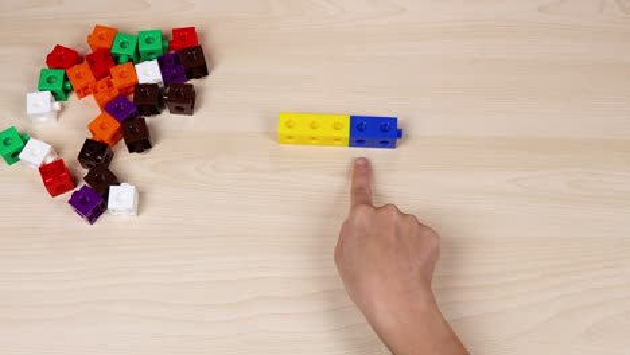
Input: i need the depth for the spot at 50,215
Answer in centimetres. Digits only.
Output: 67.4
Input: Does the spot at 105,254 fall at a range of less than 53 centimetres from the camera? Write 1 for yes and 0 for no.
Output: 0
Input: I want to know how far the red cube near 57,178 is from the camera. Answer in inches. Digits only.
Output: 26.6
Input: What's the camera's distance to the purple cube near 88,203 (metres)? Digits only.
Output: 0.666
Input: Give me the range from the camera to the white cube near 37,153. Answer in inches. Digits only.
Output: 27.0
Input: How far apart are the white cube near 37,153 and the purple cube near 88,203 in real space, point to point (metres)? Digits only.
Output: 0.061
